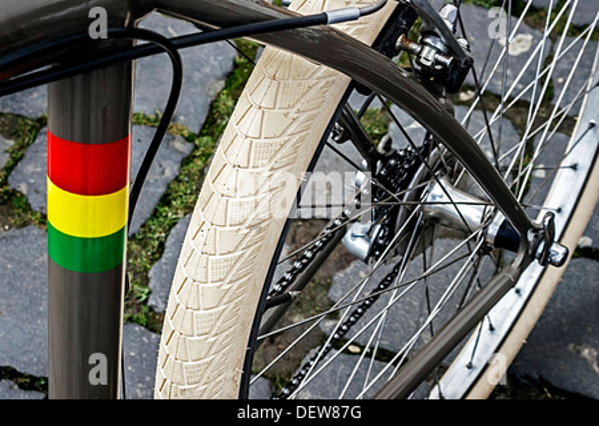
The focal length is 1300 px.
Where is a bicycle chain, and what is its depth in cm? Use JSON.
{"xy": [382, 192], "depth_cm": 85.5}
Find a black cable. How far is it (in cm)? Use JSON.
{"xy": [167, 109], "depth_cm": 54.8}
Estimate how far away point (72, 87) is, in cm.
51.3
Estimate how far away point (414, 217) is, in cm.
88.5
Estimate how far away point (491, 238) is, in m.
0.88
